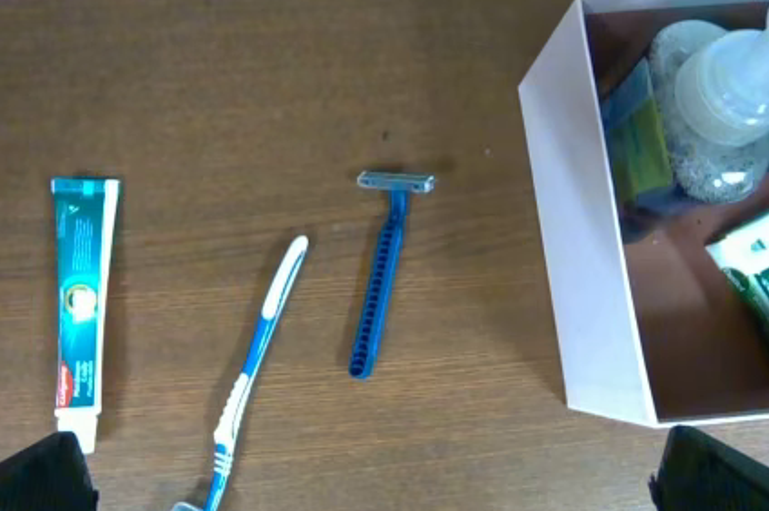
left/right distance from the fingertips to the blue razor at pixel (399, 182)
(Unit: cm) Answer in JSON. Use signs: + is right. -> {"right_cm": 1.2}
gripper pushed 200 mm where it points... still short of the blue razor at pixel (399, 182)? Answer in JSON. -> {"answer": true}
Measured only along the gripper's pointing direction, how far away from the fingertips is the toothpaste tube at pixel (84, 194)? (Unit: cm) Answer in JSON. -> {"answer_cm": 22.9}
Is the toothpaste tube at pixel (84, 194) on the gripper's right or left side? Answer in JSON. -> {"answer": "left"}
